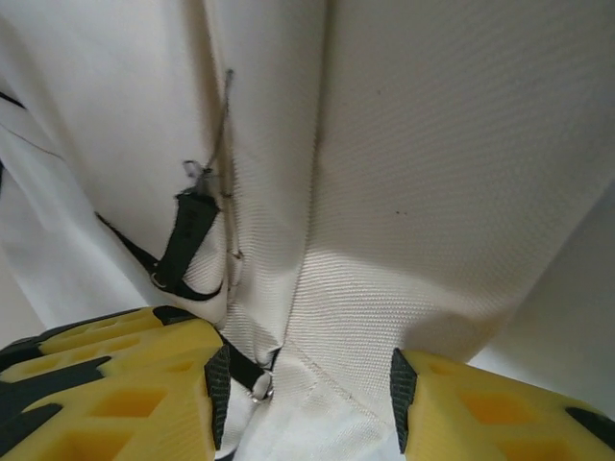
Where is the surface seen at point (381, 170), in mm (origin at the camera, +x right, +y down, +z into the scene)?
(16, -12, 80)

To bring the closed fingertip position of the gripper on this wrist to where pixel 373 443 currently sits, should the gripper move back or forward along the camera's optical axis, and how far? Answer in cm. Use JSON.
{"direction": "forward", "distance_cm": 3.3}

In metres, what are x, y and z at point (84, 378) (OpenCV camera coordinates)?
(-0.059, 0.040, 0.101)

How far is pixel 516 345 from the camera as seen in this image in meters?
0.084

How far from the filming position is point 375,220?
85mm

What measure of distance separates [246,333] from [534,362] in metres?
0.094

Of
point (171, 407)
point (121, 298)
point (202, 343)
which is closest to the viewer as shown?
point (171, 407)

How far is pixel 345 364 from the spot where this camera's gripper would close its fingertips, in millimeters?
23

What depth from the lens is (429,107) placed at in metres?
0.068

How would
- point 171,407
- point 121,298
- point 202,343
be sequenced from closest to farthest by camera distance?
point 171,407 → point 202,343 → point 121,298

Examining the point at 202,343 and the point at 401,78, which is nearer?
the point at 401,78

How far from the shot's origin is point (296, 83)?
3.18 inches

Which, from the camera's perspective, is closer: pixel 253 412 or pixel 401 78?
pixel 401 78

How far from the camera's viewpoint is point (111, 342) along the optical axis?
128mm

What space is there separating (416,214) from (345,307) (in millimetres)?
37

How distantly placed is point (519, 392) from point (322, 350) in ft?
0.196

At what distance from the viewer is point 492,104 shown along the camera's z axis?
0.061 m

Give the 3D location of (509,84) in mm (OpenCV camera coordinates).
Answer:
(32, -23, 58)

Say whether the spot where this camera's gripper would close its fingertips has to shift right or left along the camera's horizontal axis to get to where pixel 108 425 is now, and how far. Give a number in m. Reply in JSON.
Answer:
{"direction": "left", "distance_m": 0.033}

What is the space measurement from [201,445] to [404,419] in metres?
0.044

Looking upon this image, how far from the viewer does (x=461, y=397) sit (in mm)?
69

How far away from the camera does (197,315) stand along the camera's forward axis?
0.143 metres

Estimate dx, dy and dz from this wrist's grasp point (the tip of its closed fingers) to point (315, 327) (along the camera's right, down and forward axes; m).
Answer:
(0.002, -0.004, 0.022)

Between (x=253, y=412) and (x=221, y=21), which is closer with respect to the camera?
(x=221, y=21)

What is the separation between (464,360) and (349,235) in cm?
4.1

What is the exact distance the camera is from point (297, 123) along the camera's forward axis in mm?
87
